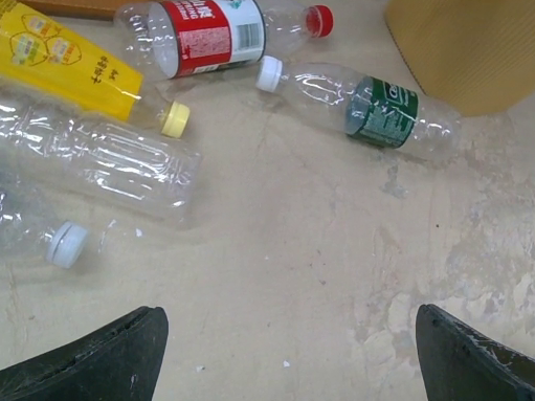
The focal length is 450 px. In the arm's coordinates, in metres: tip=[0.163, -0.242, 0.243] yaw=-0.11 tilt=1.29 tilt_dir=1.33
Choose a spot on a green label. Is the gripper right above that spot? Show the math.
Green label: at (387, 121)
Going straight down, the gripper lands at: (176, 387)
Error right in the image ≈ 0.171 m
Error up in the image ≈ 0.262 m
Image right, in the arm's axes = (cos(yaw), sin(yaw)) = (cos(-0.11), sin(-0.11)) = (0.994, -0.110)
Image up, in the arm's axes = (-sin(yaw), cos(yaw)) = (0.110, 0.994)
Move = error right × image right + error up × image up = 0.171 × (0.994, -0.110) + 0.262 × (0.110, 0.994) = (0.199, 0.242) m
Target = tip + move = (0.163, -0.242) + (0.199, 0.242) = (0.362, 0.000) m
Distance to move = √(0.199² + 0.242²) = 0.313 m
Lined up (within 0.02 m)? 0.313 ≥ 0.02, so no
